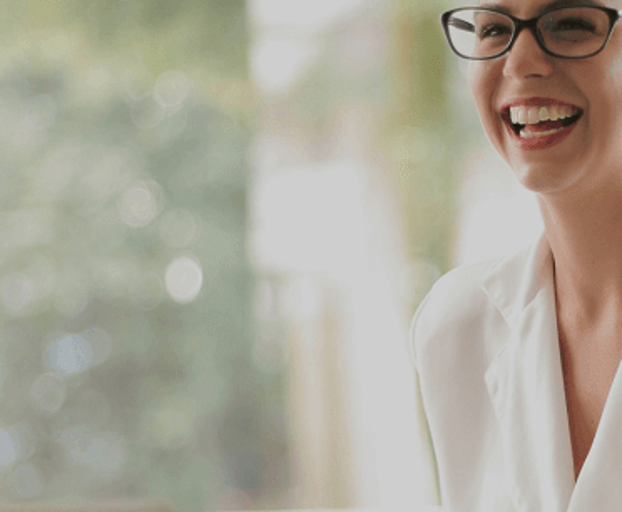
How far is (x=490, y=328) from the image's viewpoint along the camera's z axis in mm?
1613

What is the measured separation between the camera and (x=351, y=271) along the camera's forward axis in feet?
10.7

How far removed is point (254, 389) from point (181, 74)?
0.79m

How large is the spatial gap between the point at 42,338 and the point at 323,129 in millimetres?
855

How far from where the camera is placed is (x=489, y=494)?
148 cm

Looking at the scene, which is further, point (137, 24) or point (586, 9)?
point (137, 24)

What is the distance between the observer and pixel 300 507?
326 centimetres

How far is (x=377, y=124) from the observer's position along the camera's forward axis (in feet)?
10.7

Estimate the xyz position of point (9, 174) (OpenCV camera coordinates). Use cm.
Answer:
(-74, -20, 350)

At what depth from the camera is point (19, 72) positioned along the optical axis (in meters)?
3.53

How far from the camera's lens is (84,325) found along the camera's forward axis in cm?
344

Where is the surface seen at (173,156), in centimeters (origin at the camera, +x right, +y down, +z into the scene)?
(-34, -24, 347)

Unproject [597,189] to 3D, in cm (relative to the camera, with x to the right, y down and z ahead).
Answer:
(31, -7, 148)

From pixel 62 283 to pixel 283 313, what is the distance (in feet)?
1.83

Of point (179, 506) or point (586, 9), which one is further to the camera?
point (179, 506)

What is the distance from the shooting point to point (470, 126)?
3.21 meters

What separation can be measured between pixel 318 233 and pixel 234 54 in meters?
0.50

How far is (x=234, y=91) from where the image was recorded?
11.3 feet

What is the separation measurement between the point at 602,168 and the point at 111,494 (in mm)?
2207

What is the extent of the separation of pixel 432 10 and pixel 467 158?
358 mm
